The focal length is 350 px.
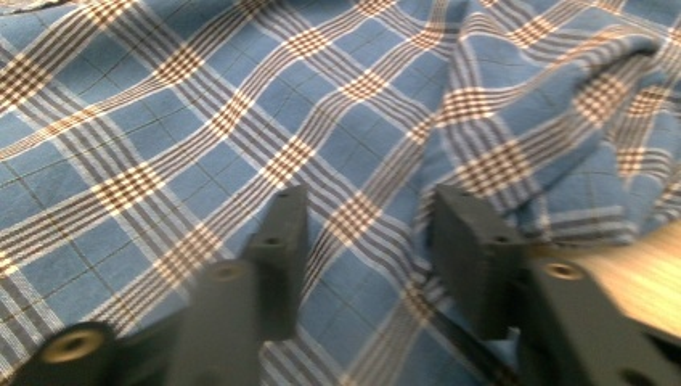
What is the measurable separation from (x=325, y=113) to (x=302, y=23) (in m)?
0.044

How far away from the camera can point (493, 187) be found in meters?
0.093

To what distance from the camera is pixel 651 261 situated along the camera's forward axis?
113 mm

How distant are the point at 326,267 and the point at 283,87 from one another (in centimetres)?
7.4

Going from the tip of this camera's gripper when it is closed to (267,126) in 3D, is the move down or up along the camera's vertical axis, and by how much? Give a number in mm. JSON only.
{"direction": "up", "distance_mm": 34}

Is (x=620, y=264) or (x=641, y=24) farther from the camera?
(x=641, y=24)

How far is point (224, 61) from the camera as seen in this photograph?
0.466 feet

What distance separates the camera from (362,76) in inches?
5.53

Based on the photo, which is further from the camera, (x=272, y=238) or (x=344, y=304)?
(x=344, y=304)

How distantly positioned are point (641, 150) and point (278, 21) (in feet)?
0.470

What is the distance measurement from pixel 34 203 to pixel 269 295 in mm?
96

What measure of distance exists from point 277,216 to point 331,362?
0.152 ft

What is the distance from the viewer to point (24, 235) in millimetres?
110

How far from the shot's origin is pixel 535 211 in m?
0.093

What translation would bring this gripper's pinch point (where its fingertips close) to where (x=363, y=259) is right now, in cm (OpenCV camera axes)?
(-0.1, 1.3, 0.0)

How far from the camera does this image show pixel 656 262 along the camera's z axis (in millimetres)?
113

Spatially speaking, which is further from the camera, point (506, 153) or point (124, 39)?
point (124, 39)

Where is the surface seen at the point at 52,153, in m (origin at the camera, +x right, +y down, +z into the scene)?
(-0.101, -0.014, 0.122)

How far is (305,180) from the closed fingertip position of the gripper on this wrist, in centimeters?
2.7

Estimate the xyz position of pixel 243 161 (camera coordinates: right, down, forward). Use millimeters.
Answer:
(-35, -12, 127)

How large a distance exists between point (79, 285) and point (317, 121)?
9.3 cm

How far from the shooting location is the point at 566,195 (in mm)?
101

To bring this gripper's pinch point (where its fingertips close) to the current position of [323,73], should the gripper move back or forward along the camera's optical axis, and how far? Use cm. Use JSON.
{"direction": "forward", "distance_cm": 2.8}

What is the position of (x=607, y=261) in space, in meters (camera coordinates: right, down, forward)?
(0.074, 0.019, 0.095)

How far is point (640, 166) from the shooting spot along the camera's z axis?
4.35 inches
